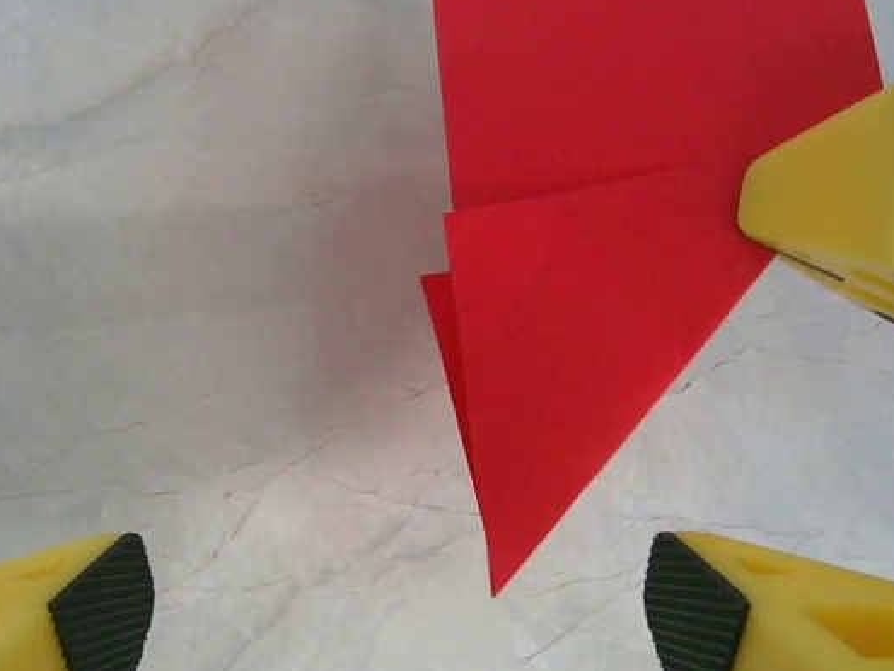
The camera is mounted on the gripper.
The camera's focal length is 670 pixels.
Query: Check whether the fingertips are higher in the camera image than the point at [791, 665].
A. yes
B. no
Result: A
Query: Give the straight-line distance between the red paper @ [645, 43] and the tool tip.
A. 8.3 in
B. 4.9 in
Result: B
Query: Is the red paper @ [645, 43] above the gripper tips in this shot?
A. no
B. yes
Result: B
